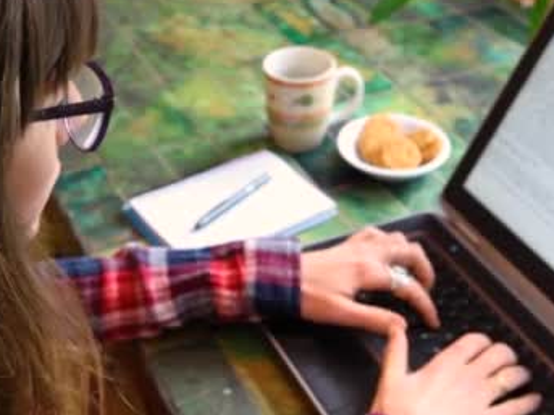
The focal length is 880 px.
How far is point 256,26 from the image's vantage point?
1223 millimetres

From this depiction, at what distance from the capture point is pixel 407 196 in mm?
915

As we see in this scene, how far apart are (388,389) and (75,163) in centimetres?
46

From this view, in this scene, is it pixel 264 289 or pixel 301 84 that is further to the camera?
pixel 301 84

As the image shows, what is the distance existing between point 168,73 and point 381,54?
28cm

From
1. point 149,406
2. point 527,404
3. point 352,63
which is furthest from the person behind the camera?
point 352,63

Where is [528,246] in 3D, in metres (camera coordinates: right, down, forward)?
(0.21, 0.03, 0.76)

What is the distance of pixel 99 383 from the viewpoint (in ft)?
2.36

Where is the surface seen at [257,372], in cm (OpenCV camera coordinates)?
(-2, 13, 72)

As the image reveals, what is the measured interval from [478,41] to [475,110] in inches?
6.9

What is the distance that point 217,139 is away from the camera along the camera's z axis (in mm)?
1002

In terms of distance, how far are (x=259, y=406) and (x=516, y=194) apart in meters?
0.29

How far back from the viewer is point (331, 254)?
79cm

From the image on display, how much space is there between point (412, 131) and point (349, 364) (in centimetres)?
34

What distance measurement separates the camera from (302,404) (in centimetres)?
69

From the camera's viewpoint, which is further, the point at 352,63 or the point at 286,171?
the point at 352,63

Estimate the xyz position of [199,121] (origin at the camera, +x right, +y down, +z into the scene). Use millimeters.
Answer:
(-91, -100, 1031)

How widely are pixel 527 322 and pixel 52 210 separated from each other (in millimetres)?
499

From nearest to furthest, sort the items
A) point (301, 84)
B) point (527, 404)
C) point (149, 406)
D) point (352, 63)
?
point (527, 404) → point (149, 406) → point (301, 84) → point (352, 63)

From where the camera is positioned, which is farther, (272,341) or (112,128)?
(112,128)

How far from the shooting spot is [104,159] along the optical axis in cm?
96

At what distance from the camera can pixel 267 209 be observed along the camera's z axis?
89 centimetres

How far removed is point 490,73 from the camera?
111 cm
